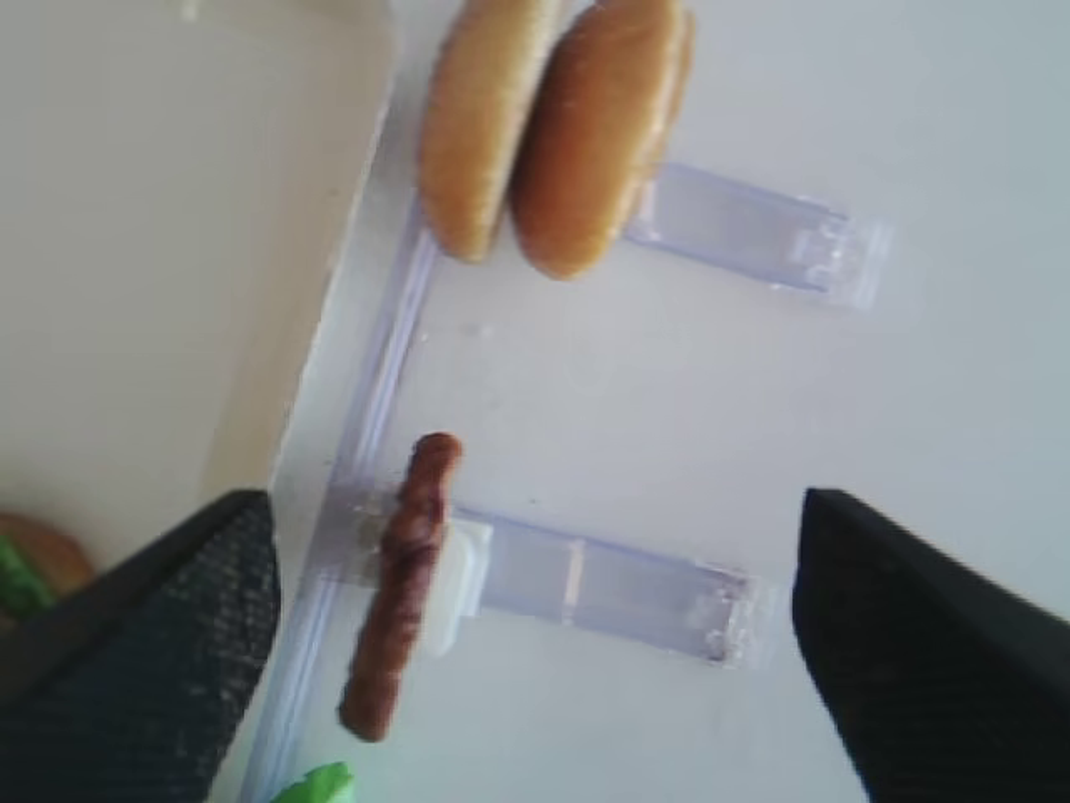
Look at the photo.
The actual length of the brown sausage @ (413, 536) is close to 8.7cm.
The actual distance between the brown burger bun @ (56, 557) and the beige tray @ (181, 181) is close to 13.7cm.
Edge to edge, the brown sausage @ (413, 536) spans 1.3cm.
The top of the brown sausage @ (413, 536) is 9.6cm above the work surface.
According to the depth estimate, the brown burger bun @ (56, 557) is 28.1cm from the camera.
